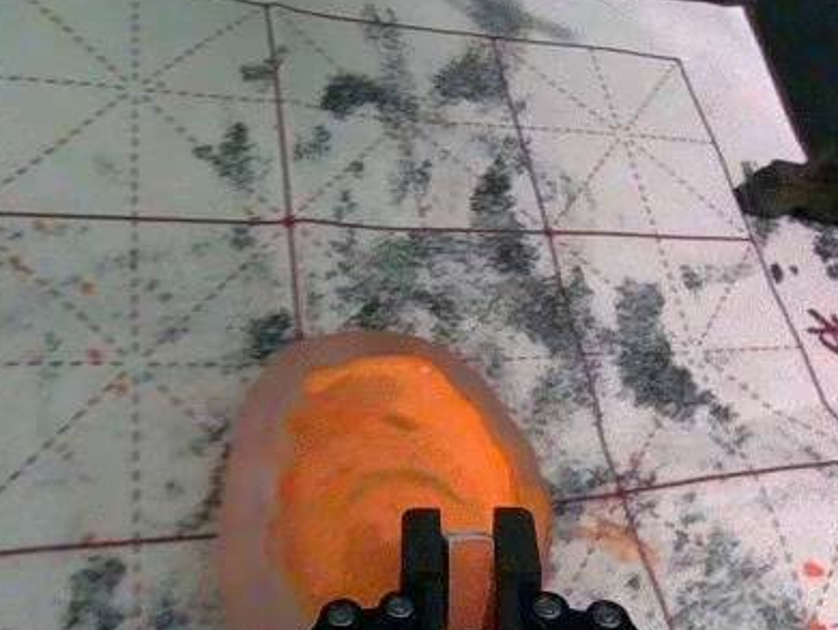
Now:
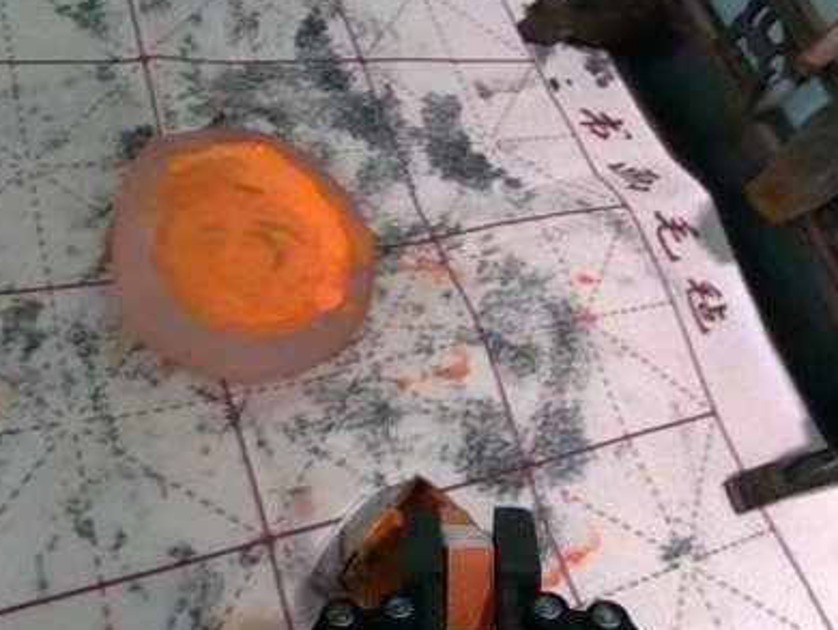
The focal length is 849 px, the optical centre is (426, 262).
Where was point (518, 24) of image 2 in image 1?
[737, 190]
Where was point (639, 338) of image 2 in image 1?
out of view
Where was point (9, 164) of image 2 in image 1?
[112, 362]
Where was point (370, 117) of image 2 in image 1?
[554, 311]
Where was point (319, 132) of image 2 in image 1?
[490, 330]
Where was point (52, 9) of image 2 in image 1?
[191, 150]
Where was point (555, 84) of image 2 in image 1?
[777, 273]
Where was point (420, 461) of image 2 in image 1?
out of view
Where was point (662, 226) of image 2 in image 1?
out of view
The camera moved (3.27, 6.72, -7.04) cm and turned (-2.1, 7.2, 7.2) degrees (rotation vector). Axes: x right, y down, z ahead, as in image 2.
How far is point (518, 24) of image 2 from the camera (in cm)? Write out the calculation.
Match in image 1: (737, 190)
Lens distortion: small
Without the rotation = (737, 190) rotated by (2.1, -7.2, -7.2) degrees = (609, 131)
Shift in y = 131 - 24 = 107 px
Pixels from centre = 131 - 262 = -131 px
Depth = (focal length * move down - pixels from centre * move ahead) / shift = (849 * 6.72 - (-131) * (-7.04)) / 107 = (5705.28 - 922.24) / 107 = 4783.04 / 107 = 44.7 cm
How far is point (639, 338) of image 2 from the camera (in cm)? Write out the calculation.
Match in image 1: out of view, so can't triangulate
Estimated depth ≈ 35.6 cm
